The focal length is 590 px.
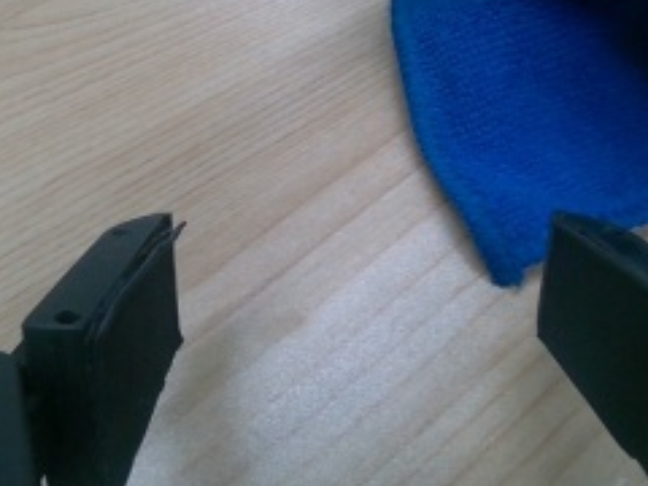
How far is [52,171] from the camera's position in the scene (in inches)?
5.53

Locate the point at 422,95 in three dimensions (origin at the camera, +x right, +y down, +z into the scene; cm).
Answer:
(2.4, -3.7, 14.5)

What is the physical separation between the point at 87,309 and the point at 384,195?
0.085 m

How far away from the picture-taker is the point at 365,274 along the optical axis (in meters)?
0.128

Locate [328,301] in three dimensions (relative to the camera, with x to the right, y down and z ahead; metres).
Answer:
(0.001, 0.012, 0.125)

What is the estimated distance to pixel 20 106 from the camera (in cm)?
15.0

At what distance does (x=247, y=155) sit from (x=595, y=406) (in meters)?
0.092

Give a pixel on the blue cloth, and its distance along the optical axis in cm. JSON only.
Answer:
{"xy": [600, 98], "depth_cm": 14.6}

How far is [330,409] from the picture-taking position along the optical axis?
0.115 m

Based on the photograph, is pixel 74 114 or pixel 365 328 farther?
pixel 74 114

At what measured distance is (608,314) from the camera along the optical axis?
8.1 centimetres

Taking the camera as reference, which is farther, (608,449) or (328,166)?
(328,166)

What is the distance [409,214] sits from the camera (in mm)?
135

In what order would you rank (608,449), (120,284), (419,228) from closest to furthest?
(120,284) < (608,449) < (419,228)

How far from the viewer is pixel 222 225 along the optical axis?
133 millimetres

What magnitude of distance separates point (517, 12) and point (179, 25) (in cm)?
9.2

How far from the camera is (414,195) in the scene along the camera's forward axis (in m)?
0.137

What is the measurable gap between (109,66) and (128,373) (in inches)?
4.42
